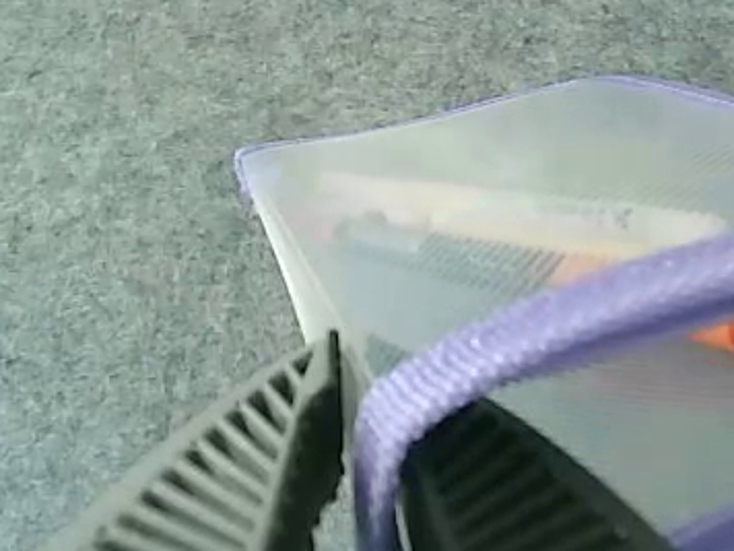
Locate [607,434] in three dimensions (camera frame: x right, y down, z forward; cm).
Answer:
(6.4, 4.2, 24.8)

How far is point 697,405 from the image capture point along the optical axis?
0.815 ft

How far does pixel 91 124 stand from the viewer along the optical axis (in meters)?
0.322

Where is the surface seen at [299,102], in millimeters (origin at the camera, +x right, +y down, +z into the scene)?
(-23, -59, 316)

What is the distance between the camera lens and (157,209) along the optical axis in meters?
0.309

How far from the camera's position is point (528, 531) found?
0.317ft

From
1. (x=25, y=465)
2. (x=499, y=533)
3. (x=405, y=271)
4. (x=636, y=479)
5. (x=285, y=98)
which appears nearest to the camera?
(x=499, y=533)

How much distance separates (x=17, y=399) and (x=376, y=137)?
0.138 m

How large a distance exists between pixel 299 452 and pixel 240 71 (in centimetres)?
23.3

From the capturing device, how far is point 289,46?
1.061 feet

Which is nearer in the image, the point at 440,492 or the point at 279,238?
the point at 440,492

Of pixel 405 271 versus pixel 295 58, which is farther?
pixel 295 58

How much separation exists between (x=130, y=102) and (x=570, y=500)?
25.9 cm

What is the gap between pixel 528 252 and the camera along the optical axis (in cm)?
25.5

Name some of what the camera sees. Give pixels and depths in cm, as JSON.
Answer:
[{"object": "pouch", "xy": [629, 211], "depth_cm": 26.2}]

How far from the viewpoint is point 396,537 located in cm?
11.7

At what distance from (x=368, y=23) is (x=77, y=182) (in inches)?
4.43

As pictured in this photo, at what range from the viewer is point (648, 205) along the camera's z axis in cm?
26.2
